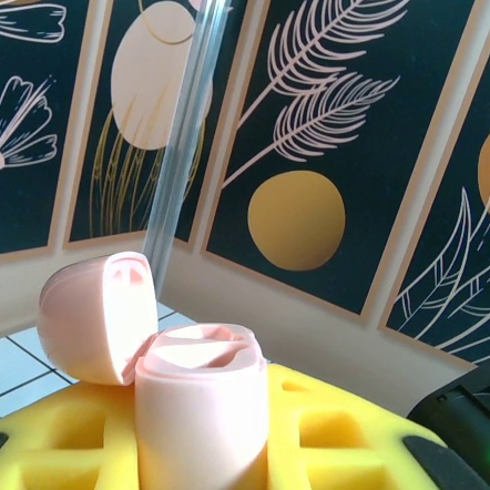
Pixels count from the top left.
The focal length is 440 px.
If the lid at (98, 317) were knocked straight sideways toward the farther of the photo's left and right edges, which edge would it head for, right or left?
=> Right
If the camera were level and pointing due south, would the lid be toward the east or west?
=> East
